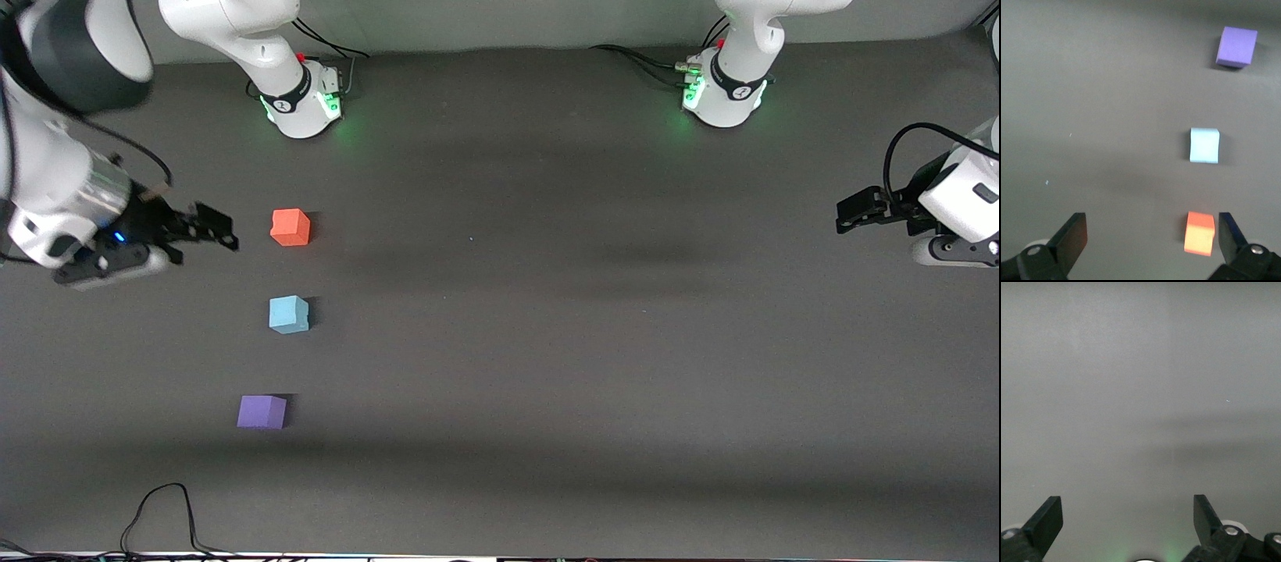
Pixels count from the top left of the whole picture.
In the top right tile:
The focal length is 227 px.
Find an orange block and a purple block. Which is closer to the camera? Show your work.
Orange block: at (1200, 234), depth ≈ 50.6 cm
Purple block: at (1236, 45), depth ≈ 43.4 cm
Compare the depths: 43.4 < 50.6
Answer: purple block
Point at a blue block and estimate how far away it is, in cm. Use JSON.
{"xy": [1204, 145], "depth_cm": 49.2}
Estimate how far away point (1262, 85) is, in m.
0.489
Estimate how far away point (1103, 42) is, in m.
0.520
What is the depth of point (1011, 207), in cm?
63.3
